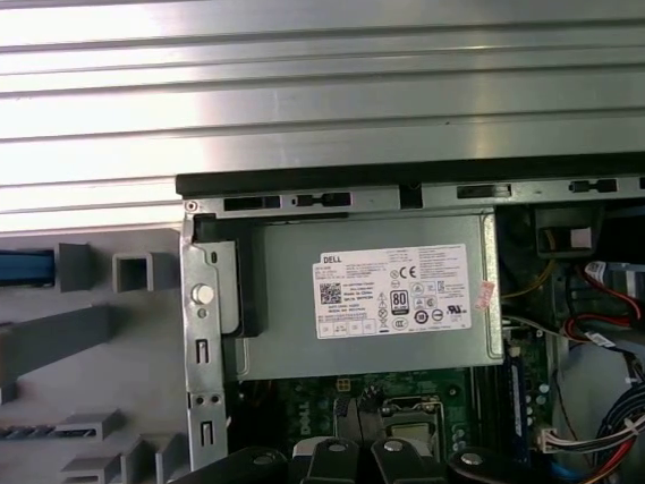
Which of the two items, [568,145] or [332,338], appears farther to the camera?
[568,145]

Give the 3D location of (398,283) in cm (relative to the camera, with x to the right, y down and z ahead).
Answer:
(3.8, 2.1, 22.2)

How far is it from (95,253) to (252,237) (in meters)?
0.222

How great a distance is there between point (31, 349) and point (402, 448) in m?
0.249

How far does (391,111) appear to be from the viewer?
0.384m

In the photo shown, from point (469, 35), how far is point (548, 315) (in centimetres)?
24.9

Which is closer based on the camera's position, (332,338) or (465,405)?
(332,338)

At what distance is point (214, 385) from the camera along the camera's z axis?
20.8 centimetres

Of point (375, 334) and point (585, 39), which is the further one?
point (585, 39)

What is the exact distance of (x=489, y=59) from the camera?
38.6 cm

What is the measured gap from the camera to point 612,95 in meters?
0.384

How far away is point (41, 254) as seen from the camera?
1.077ft

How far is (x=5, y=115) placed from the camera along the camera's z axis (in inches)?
15.09

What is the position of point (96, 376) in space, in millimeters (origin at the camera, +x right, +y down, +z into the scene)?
(-187, 112, 371)

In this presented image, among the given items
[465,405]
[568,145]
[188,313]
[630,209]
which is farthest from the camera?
[568,145]

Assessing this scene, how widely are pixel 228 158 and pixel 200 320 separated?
206 millimetres

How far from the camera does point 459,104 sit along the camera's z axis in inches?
15.15

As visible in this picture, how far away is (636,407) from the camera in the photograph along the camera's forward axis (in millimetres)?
309

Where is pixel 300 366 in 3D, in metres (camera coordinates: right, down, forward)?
(-0.011, 0.061, 0.221)

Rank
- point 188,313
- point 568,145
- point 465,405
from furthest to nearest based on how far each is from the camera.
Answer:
point 568,145 → point 465,405 → point 188,313

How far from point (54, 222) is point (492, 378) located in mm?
385

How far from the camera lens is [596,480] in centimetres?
31.6

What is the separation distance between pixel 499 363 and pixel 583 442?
0.568 ft
